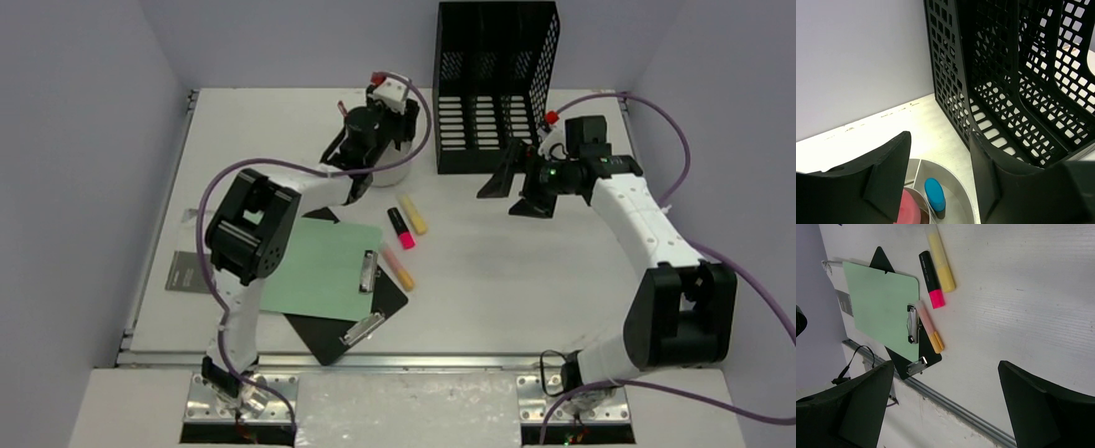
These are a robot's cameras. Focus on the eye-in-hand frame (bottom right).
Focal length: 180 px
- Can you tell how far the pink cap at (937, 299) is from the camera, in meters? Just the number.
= 0.342
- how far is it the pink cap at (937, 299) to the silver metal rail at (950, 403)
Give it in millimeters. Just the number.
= 254
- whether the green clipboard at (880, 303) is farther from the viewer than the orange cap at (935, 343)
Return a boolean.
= True
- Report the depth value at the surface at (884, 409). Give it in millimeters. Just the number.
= 128
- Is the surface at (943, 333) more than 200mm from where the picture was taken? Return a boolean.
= True
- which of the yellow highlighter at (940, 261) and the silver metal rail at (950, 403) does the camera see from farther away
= silver metal rail
